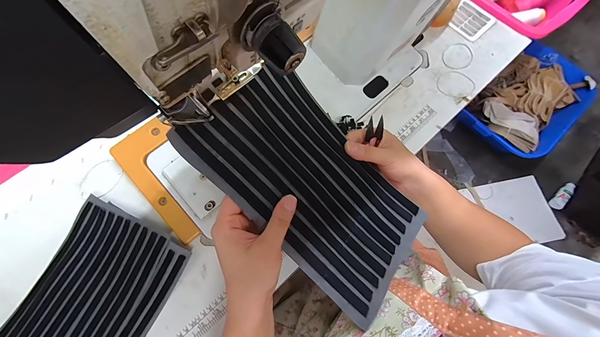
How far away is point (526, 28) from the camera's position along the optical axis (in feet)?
1.632

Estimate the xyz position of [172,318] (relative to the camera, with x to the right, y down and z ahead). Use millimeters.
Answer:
(-178, 210, 363)

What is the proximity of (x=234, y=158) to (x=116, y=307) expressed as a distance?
303 mm

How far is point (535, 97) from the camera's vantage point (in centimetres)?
105.1

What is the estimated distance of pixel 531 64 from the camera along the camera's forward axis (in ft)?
3.615

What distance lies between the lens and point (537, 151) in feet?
3.403

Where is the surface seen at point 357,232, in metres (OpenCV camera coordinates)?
(0.064, 0.071, 0.289)

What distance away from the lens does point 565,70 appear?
1096 mm

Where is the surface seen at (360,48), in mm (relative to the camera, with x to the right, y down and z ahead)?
(92, -182, 395)

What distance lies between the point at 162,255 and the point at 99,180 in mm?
176

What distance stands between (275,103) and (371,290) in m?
0.221

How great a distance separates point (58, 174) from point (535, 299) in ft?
2.107

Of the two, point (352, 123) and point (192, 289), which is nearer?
point (192, 289)

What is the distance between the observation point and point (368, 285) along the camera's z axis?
27.1 centimetres

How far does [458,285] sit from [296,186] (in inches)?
6.83

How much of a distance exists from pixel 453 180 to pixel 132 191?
122.9 cm

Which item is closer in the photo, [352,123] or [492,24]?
[352,123]

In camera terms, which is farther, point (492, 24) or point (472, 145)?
point (472, 145)

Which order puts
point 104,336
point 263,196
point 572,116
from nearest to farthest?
point 263,196
point 104,336
point 572,116

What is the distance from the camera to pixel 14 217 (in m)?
0.409

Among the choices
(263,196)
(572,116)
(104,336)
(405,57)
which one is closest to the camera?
(263,196)

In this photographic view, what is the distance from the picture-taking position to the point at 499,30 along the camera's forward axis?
1.680ft

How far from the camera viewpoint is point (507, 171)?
1167 mm
